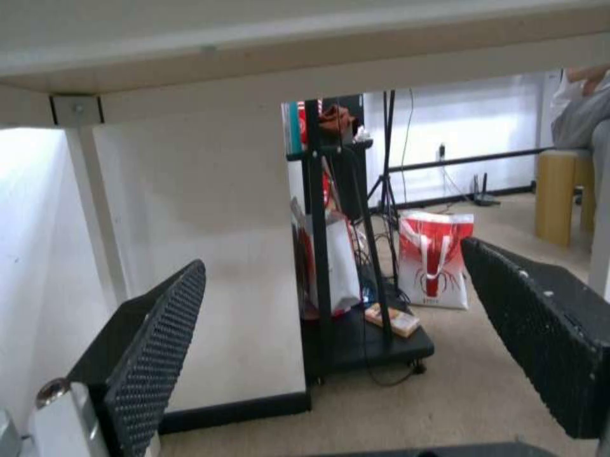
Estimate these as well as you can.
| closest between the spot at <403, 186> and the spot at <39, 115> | the spot at <39, 115> |
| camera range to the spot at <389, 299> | 125.4 cm |
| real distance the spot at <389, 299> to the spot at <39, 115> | 113.7 cm |
